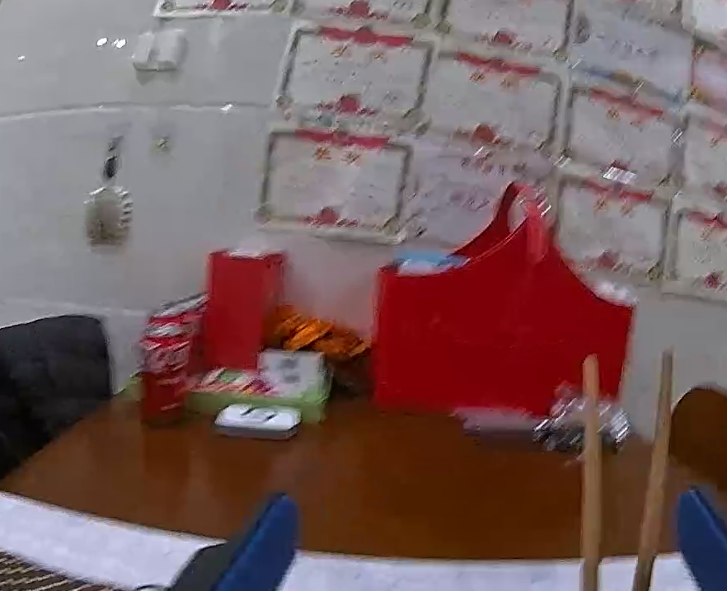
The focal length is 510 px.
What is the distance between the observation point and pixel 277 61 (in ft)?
2.91

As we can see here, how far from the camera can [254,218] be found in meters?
0.92

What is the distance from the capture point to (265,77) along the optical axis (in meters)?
0.89

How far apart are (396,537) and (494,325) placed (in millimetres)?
402

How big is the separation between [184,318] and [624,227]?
82.4 centimetres

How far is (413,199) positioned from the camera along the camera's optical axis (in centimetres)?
91.5

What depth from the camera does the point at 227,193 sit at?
91.8 cm

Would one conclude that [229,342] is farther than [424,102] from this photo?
No

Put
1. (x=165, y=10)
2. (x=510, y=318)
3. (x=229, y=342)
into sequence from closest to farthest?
(x=510, y=318) → (x=229, y=342) → (x=165, y=10)

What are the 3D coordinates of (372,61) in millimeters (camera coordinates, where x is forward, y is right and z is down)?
(886, -4, -439)

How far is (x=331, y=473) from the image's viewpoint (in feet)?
1.73

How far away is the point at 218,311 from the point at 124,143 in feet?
1.43

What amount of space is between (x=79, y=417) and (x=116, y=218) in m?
0.45

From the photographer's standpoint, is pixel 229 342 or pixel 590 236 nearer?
pixel 229 342

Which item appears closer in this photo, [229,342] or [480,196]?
[229,342]

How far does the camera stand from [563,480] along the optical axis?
541 millimetres

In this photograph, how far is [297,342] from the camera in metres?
0.81

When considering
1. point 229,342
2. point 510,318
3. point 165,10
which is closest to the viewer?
point 510,318

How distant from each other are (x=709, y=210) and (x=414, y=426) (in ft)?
2.62

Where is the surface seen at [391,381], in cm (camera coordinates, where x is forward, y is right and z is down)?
(76.2, 4.1, 12.9)

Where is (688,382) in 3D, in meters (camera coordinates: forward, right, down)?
(0.948, 0.717, 0.183)

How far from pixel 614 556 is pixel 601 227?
2.316ft

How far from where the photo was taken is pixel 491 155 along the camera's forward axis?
0.90 metres
